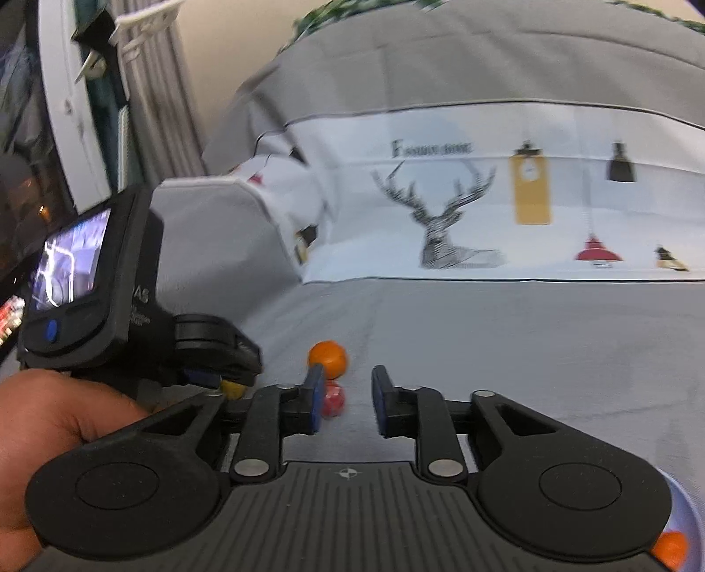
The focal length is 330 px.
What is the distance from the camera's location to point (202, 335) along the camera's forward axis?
16.4 centimetres

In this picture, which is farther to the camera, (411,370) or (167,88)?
(167,88)

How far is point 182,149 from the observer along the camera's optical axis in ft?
2.628

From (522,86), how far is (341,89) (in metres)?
0.308

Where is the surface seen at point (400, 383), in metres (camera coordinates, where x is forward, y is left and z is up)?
(0.302, -0.048, -0.083)

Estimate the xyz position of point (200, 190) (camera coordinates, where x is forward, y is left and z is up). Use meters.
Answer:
(0.395, 0.202, 0.143)

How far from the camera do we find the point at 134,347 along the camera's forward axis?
0.124 metres

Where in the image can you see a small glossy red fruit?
(333, 398)

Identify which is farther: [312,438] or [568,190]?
[568,190]

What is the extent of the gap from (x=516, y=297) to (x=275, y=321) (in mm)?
309

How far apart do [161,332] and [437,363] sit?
0.829ft

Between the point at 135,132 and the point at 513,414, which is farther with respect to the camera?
the point at 135,132

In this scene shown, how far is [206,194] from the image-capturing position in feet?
1.253

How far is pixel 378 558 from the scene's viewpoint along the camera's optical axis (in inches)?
1.43

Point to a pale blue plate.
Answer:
(692,506)

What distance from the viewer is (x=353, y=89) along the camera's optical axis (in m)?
0.488

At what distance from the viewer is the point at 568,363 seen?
0.874 ft

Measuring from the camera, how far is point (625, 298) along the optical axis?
0.309 m

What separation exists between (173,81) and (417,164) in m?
0.779
